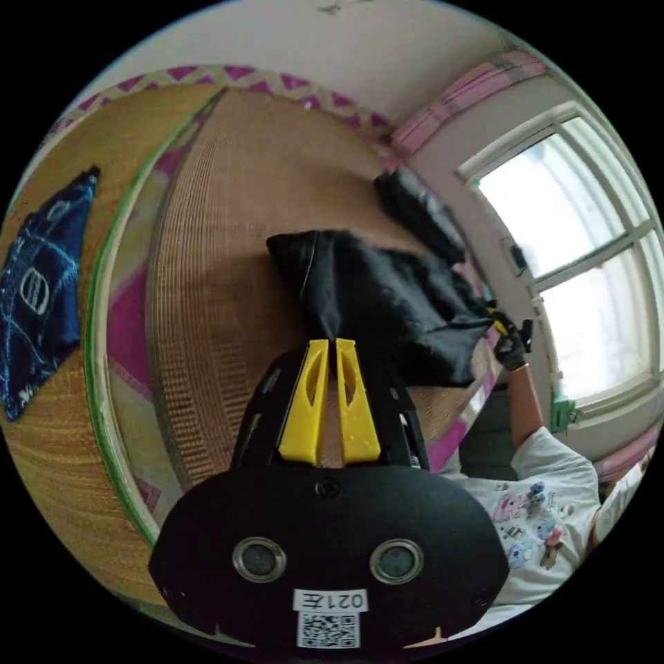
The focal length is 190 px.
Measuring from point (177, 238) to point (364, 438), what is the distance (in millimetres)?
324

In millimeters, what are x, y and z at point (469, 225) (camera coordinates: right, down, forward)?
(1007, -834, 1109)

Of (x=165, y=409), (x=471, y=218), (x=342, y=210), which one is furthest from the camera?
(x=471, y=218)

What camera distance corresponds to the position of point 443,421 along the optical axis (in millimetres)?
397

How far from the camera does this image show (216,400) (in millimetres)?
190

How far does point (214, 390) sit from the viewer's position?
7.57 inches

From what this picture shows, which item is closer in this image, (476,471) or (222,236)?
(222,236)

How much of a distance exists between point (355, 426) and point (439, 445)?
0.437 meters

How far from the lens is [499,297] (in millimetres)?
1073

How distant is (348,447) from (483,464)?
200.2cm

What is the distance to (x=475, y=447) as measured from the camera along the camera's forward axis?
48.70 inches

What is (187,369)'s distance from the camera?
0.182 meters

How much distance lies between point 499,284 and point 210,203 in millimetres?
1599

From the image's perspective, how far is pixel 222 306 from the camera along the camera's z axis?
0.222 metres

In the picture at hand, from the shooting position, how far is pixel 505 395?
1048 millimetres

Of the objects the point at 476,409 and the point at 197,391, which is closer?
the point at 197,391

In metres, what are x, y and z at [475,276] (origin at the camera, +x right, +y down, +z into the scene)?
(0.865, -0.374, 0.988)

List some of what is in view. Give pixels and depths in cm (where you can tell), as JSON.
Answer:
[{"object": "window", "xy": [588, 263]}, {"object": "blue patterned cloth", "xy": [38, 290]}, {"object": "black pants", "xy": [387, 297]}, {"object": "woven mat", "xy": [228, 277], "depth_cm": 23.6}]
